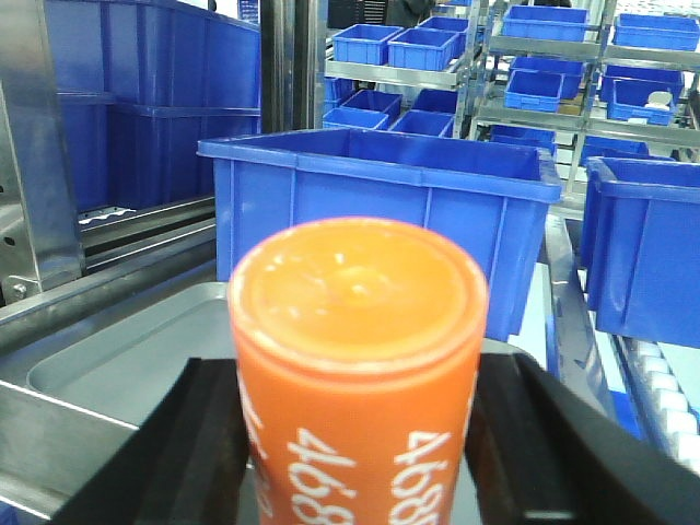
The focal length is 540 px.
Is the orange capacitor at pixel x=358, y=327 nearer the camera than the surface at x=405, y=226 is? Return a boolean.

True

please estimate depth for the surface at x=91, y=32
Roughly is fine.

The camera is 83 cm from the surface at x=91, y=32.

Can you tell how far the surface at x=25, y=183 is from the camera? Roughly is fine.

It's 46 cm away.

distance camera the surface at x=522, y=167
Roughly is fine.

It's roughly 77 cm from the lens.

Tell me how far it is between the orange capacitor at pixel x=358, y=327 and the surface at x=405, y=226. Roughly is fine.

That's roughly 3 cm.

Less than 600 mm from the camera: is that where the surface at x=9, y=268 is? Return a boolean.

True

